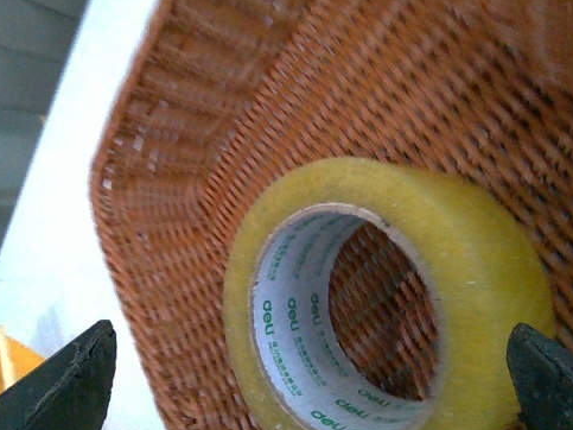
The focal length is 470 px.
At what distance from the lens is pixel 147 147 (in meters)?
0.274

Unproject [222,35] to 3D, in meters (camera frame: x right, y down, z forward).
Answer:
(-0.032, -0.090, 0.237)

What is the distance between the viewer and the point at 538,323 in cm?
13.0

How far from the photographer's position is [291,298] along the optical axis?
199 millimetres

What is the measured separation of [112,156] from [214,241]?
0.077m

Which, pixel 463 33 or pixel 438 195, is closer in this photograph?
pixel 438 195

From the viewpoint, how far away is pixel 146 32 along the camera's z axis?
0.774ft

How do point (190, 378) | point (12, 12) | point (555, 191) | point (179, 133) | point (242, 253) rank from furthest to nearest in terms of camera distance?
1. point (12, 12)
2. point (179, 133)
3. point (190, 378)
4. point (242, 253)
5. point (555, 191)

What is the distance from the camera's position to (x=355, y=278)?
0.211 meters

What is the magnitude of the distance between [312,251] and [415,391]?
7.0 centimetres

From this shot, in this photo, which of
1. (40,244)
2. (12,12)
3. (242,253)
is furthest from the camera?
(12,12)

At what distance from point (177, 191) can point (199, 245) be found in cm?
3.8

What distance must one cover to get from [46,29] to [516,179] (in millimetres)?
1179

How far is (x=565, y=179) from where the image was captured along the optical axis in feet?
0.512

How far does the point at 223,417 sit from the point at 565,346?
147mm

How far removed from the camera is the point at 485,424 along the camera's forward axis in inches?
4.76

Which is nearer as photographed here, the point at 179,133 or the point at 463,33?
the point at 463,33

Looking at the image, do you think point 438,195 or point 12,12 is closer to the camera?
point 438,195

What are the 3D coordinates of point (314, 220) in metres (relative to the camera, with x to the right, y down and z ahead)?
(0.010, 0.002, 0.173)

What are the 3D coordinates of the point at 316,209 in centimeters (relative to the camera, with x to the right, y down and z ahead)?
(1.0, -0.2, 15.8)

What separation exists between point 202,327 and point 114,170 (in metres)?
0.108

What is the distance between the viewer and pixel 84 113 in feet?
1.538

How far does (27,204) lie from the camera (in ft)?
1.933
